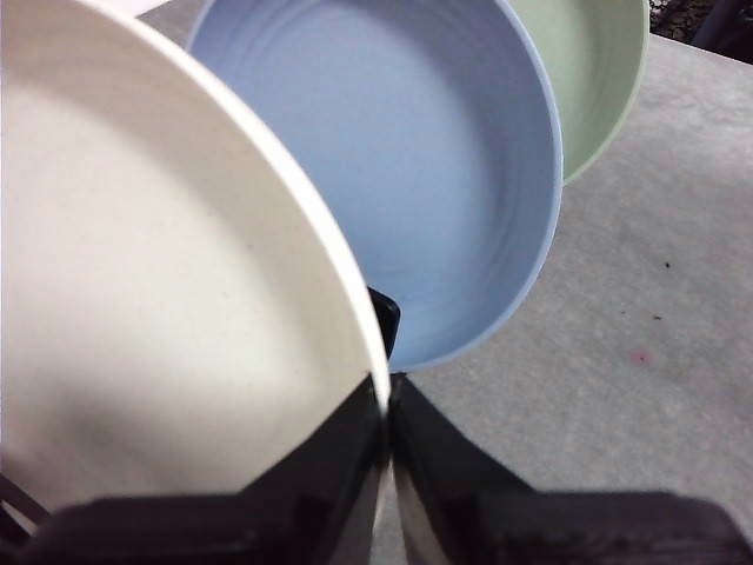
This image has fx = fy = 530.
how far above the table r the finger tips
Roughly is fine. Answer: about 6 inches
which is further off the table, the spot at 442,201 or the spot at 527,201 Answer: the spot at 527,201
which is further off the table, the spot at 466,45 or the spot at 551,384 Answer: the spot at 466,45
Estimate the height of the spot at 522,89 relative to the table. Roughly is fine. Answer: about 7 inches
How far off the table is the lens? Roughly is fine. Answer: about 11 inches
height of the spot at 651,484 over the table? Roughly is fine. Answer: about 0 inches
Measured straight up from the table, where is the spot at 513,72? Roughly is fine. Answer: about 7 inches
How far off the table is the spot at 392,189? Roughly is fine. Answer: about 4 inches
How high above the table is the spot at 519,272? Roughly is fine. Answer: about 4 inches
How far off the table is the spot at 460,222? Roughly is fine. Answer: about 4 inches
